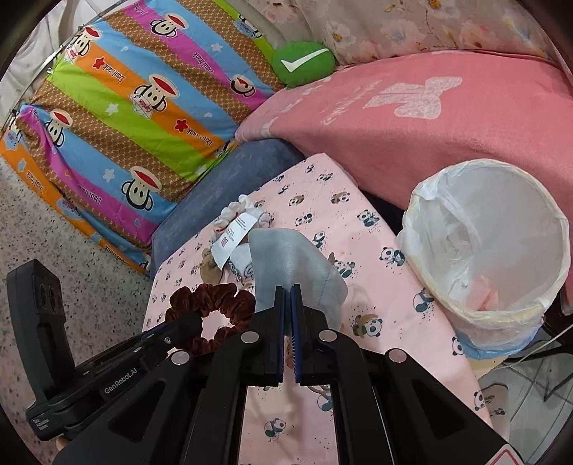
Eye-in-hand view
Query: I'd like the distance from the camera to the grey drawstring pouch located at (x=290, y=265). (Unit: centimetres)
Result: 14.1 centimeters
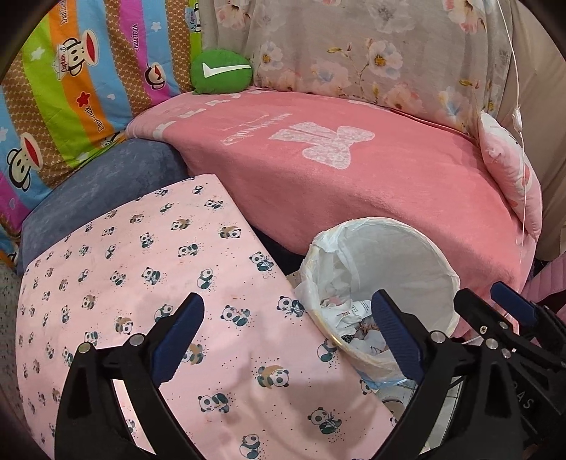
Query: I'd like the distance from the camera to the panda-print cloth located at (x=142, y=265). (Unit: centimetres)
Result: 28.8 centimeters
